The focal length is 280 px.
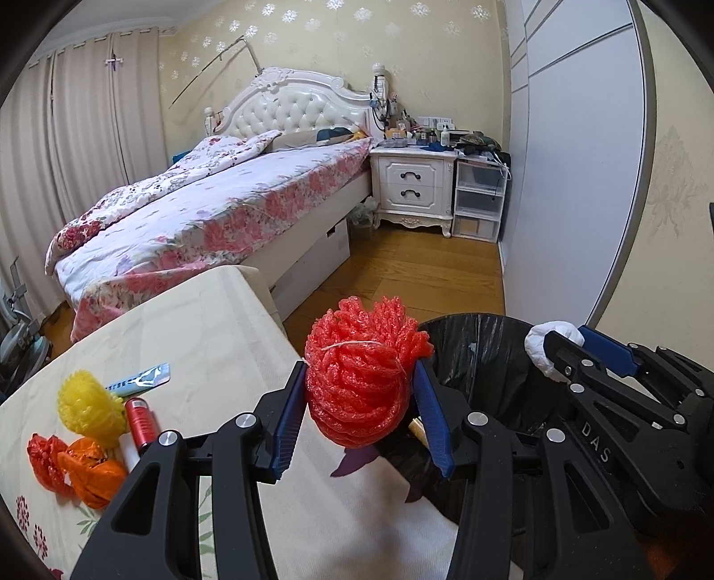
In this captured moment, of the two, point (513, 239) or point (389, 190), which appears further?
point (389, 190)

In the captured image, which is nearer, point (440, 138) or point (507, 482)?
point (507, 482)

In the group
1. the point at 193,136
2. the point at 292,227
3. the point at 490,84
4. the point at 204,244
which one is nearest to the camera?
the point at 204,244

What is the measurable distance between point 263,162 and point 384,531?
1.56m

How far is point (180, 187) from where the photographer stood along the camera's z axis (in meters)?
1.12

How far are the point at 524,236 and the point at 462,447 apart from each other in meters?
1.12

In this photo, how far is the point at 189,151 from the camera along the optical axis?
2.30 m

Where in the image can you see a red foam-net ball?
(362,379)

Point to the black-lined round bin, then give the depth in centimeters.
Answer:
(482, 353), 31.4 centimeters

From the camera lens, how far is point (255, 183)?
859 millimetres

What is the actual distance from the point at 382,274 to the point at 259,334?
121.0 cm

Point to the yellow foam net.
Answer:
[89, 408]

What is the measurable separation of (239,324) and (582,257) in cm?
59.3

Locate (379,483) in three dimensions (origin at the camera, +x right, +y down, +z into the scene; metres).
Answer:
(0.011, 0.105, 0.130)

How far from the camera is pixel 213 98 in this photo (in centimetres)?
193.3

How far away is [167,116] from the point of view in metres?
1.96

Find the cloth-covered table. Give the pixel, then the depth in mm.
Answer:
[214, 321], 252 mm

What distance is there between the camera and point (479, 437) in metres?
0.07

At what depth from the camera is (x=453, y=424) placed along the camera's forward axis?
0.239ft

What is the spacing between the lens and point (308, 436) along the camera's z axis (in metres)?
0.16

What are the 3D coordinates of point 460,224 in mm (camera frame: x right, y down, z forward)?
(649, -489, 1653)
